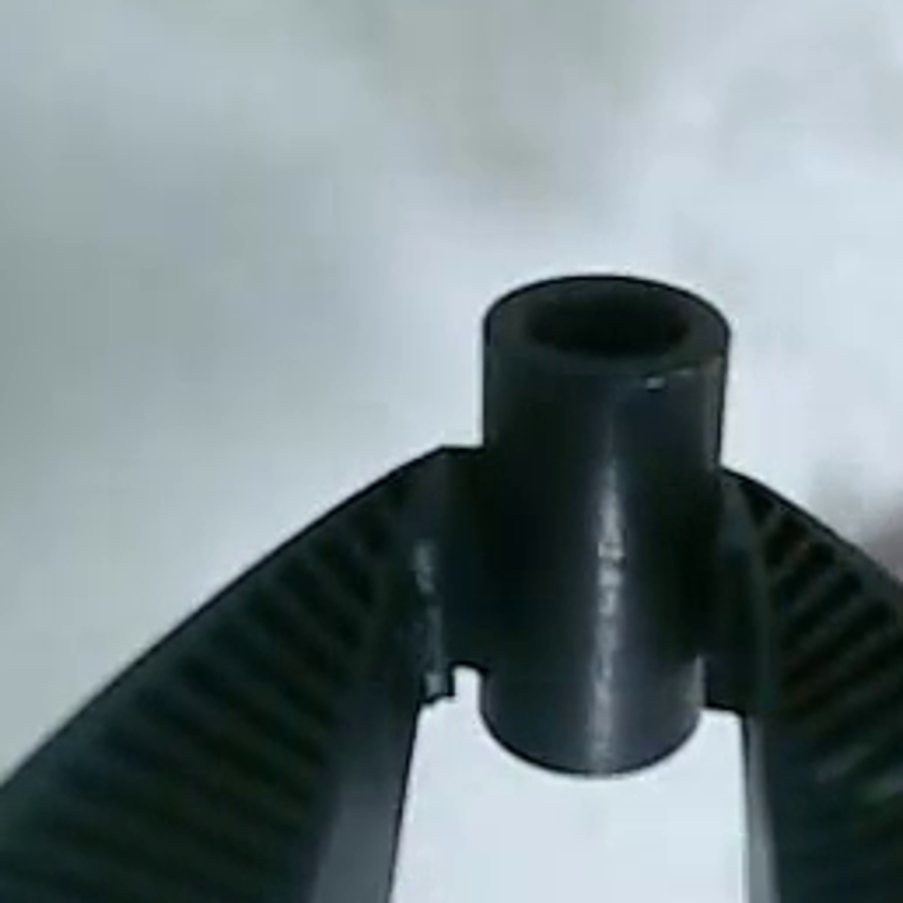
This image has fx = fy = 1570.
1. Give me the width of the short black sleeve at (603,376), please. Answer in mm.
21 mm
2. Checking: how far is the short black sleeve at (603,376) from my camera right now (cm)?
11.6 cm
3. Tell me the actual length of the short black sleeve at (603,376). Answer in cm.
4.1 cm
